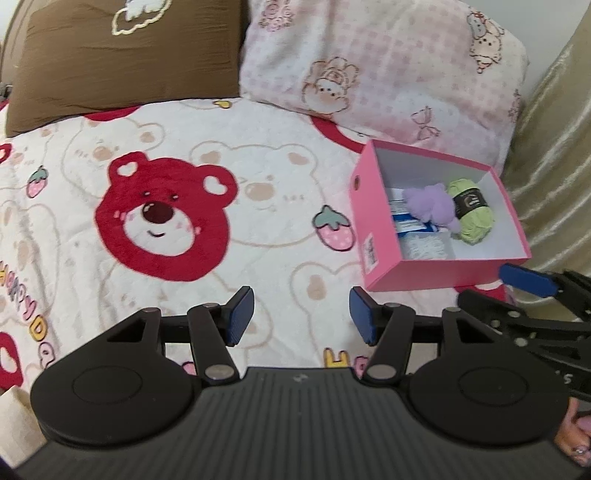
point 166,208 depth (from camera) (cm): 38.2
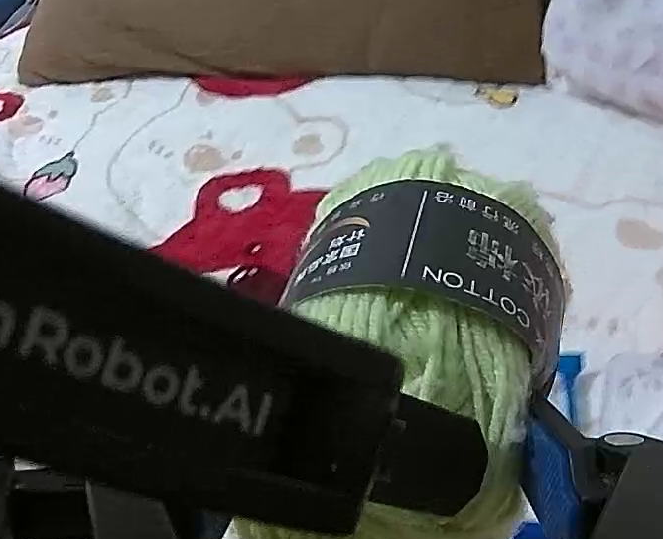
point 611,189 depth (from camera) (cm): 49.5
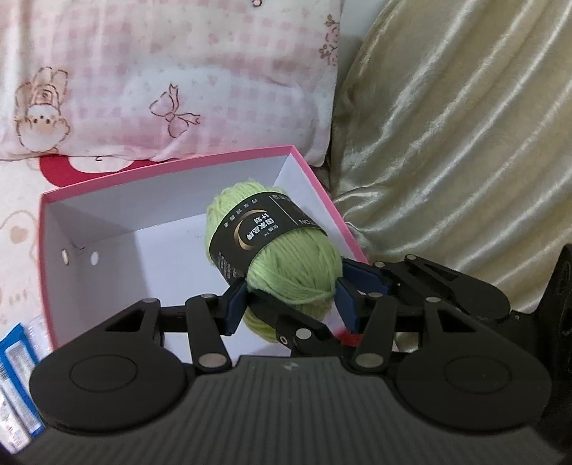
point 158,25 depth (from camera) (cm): 23.0
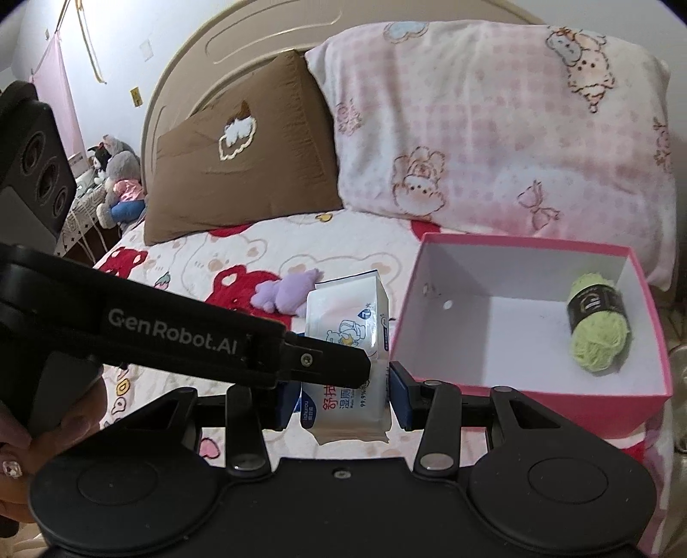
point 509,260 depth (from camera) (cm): 36.5
